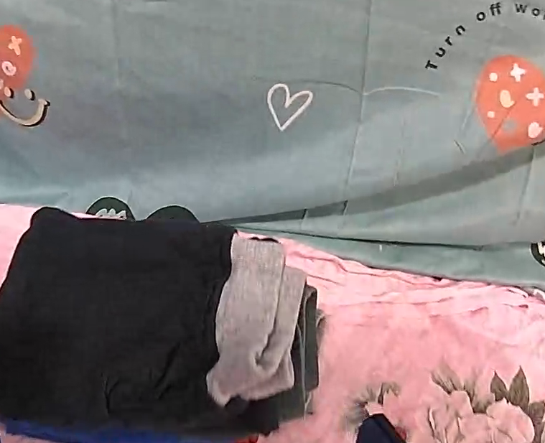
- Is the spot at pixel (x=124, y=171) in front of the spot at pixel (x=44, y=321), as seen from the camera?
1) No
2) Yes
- 1
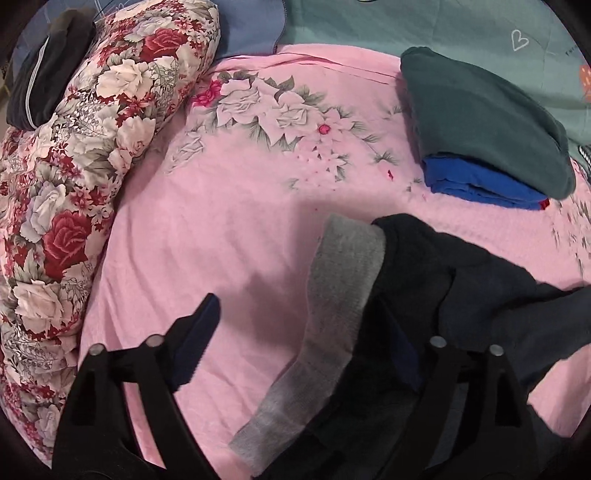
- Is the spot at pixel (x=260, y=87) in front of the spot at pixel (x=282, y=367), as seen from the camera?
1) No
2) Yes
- 1
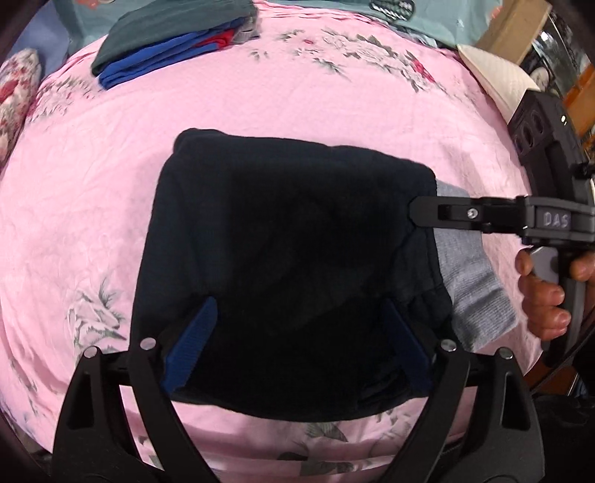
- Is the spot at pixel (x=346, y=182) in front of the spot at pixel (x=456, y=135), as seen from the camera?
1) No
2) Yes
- 2
